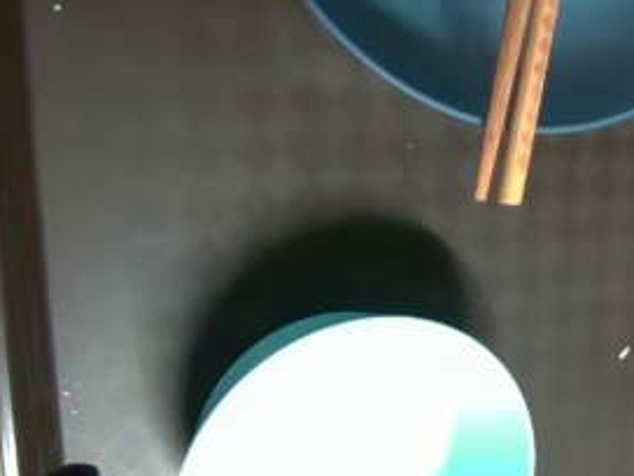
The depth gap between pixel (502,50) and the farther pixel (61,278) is 34 mm.
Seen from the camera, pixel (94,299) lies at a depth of 255 mm.
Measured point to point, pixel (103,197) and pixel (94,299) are 33 mm apart.
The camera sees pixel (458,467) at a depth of 284 mm.
